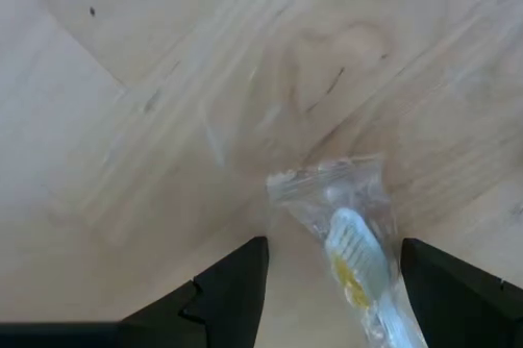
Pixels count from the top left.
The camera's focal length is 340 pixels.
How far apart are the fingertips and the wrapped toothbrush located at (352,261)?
0.009 metres
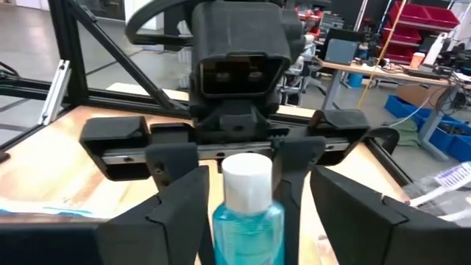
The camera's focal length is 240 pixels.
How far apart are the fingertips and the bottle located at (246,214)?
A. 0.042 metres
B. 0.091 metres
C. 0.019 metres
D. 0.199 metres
C
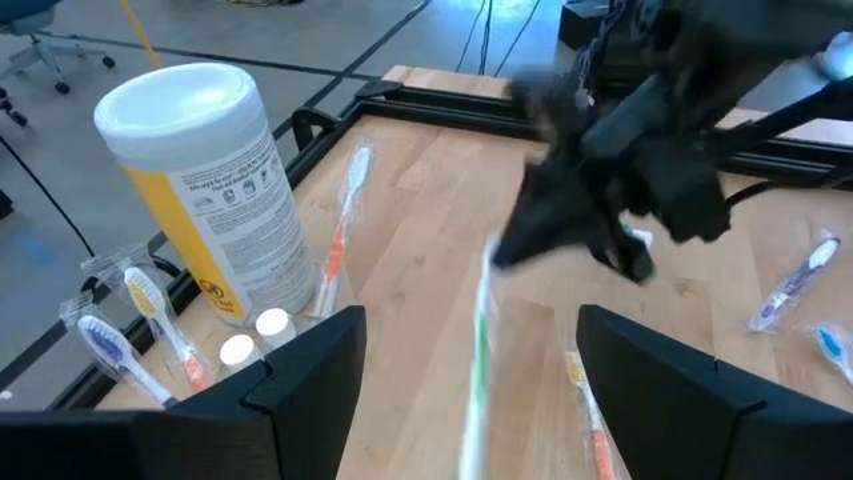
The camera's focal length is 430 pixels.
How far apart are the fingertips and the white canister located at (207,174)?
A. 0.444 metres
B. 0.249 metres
B
